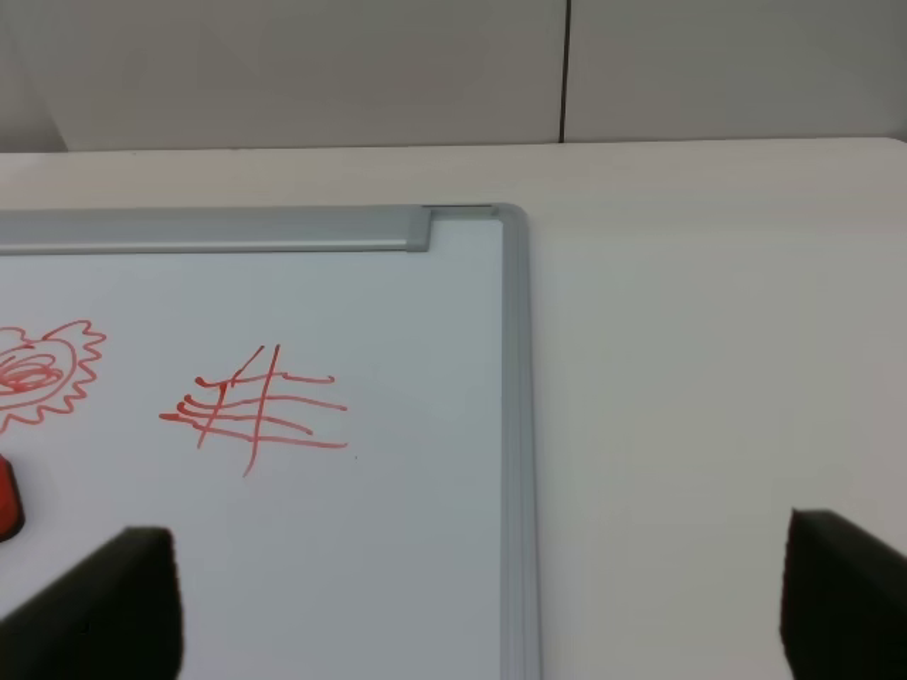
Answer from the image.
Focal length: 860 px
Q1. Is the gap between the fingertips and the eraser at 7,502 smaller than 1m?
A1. Yes

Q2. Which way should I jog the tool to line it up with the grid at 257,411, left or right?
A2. That's left.

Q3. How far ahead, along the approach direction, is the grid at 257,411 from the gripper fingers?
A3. 0.349m ahead.

